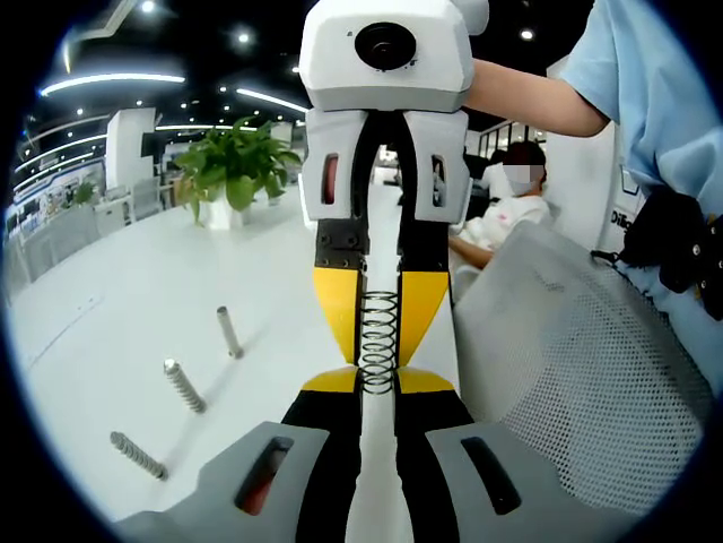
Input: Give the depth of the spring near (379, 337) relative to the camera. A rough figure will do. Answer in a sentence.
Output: Looking through the camera, the spring near (379, 337) is about 11 centimetres away.
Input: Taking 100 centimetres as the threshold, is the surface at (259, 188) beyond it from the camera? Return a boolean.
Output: False
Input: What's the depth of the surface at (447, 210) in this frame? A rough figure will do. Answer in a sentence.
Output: From the look of it, the surface at (447, 210) is 10 centimetres from the camera.
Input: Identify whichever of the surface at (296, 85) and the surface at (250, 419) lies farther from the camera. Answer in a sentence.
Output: Of the surface at (296, 85) and the surface at (250, 419), the one farther from the camera is the surface at (296, 85).
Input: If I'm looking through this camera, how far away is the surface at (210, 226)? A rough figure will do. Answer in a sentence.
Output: From the look of it, the surface at (210, 226) is 57 centimetres from the camera.
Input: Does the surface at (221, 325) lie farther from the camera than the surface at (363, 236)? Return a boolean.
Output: True
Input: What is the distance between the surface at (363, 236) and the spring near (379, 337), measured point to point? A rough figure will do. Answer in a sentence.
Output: Between the surface at (363, 236) and the spring near (379, 337), the distance is 5 centimetres.
